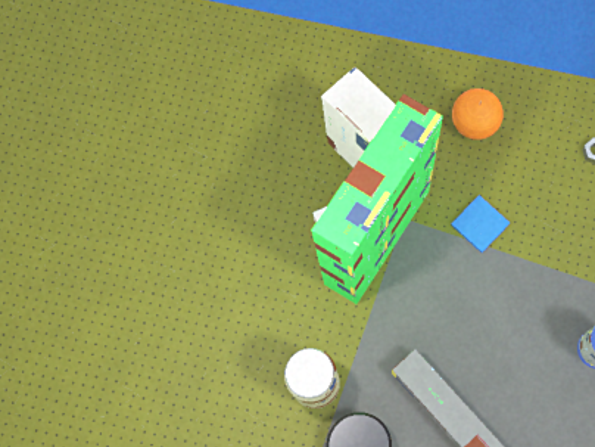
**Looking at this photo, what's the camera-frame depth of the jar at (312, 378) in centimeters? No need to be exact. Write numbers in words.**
One hundred thirteen centimetres.

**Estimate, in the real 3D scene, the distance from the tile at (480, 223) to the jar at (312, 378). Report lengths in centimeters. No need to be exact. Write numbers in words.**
Thirty-four centimetres.

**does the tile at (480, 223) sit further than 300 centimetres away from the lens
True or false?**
False.

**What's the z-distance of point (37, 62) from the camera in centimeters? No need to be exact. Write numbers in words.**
One hundred forty-two centimetres.

